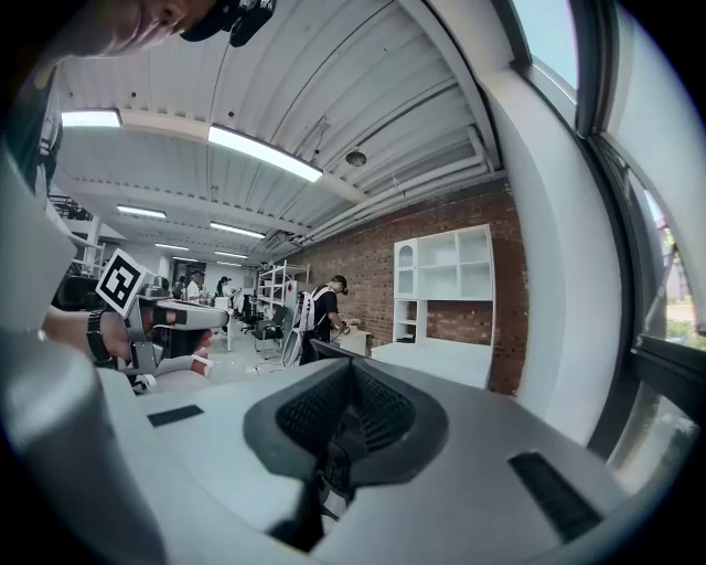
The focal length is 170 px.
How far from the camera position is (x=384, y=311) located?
228.0 centimetres

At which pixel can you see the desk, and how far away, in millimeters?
(441,353), 1312 millimeters

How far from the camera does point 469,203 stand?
1529mm

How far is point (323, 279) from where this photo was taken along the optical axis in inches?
137.68

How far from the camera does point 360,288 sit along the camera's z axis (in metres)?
2.691

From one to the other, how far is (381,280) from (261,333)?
2.451 metres

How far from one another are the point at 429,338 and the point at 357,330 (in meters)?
1.105

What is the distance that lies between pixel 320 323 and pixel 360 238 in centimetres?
161.6

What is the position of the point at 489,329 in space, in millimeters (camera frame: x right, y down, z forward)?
(1307, 495, 1306)

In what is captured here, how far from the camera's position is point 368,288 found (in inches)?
100.22

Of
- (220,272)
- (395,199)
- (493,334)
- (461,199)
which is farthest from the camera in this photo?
(220,272)

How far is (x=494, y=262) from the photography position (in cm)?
132.3

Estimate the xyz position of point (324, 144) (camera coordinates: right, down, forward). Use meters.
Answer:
(-0.321, -1.489, 1.532)

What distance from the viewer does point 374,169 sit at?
1.944m

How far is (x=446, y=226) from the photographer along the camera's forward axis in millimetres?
1730

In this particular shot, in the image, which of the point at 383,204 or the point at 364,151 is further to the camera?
the point at 383,204

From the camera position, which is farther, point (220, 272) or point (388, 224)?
point (220, 272)

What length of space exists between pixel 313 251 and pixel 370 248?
72.00 inches
